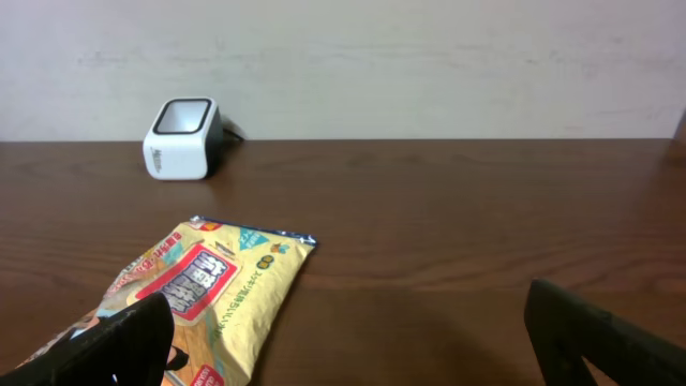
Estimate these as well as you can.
Report the depth value at the spot at pixel (501, 349). Use mm. Answer: 261
Depth check: which is nearer the camera, the spot at pixel (143, 65) or the spot at pixel (218, 250)? Answer: spot at pixel (218, 250)
Are the camera and the spot at pixel (534, 299) separated by more than 38 millimetres? Answer: Yes
Estimate the distance from the camera to the spot at pixel (95, 300). Use mm. Answer: 310
What depth does the camera see the spot at pixel (172, 301) at in mm? Answer: 233
distance camera the spot at pixel (670, 130)
Use mm. Answer: 594
